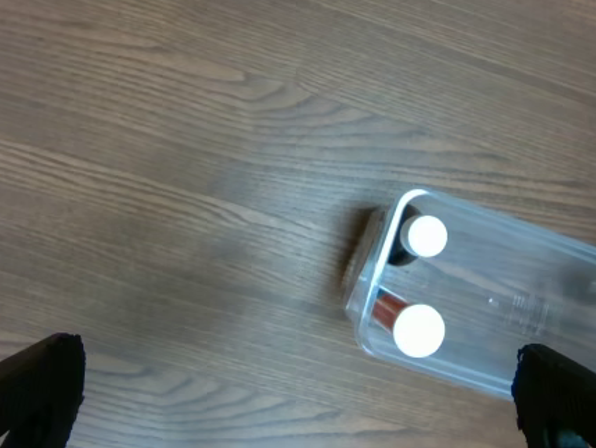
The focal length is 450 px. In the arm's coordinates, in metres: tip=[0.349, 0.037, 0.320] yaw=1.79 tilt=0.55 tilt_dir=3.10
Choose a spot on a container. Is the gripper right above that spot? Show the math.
Container: pixel (520, 287)
Where the gripper would land: (242, 261)
Offset right in the image ≈ 0.278 m
Offset up in the image ≈ -0.026 m
Image right, in the arm's axes = (cos(yaw), sin(yaw)) = (cos(1.79), sin(1.79)) = (-0.217, 0.976)
Image up, in the arm's axes = (-sin(yaw), cos(yaw)) = (-0.976, -0.217)
Move = offset right * image right + offset up * image up = 0.278 * (-0.217, 0.976) + (-0.026) * (-0.976, -0.217) = (-0.035, 0.277) m
Target = tip + move = (0.349, 0.037) + (-0.035, 0.277) = (0.314, 0.314) m
Distance to move = sqrt((-0.035)^2 + 0.277^2) = 0.279 m
Lined up (within 0.02 m)? 0.279 >= 0.02, so no
